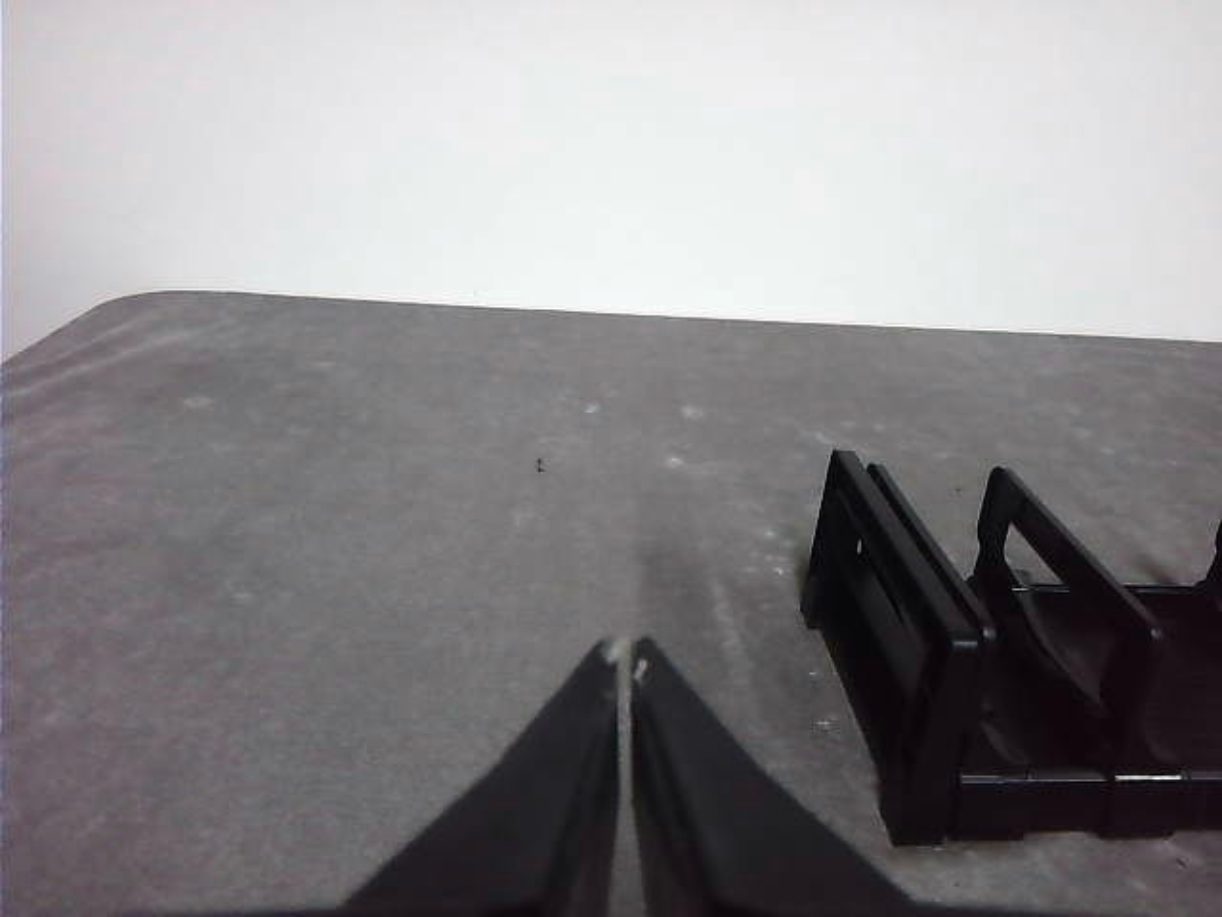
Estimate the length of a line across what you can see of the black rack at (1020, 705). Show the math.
True size: about 13.3 cm
Edge pixels: (1011, 472), (1011, 835)
Size in pixels = 835 - 472 = 363 px
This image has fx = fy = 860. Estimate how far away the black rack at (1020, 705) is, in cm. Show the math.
Distance = focal length * true size / size in pixels = 860 * 13.3 / 363 = 31.5 cm
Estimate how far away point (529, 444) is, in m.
0.51
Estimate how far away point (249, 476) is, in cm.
45.0
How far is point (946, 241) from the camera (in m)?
0.70
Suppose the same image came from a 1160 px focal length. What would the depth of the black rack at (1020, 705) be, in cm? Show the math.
Distance = focal length * true size / size in pixels = 1160 * 13.3 / 363 = 42.5 cm
